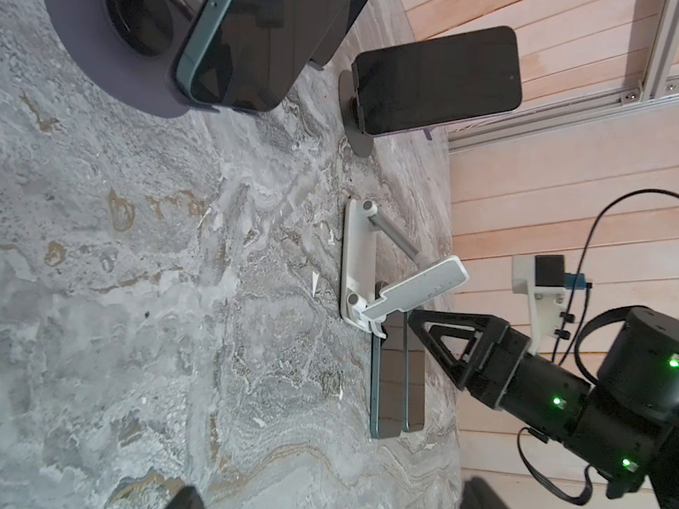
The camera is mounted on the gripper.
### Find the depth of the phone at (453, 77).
Around 37.4 centimeters

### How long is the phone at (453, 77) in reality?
Around 14.7 centimeters

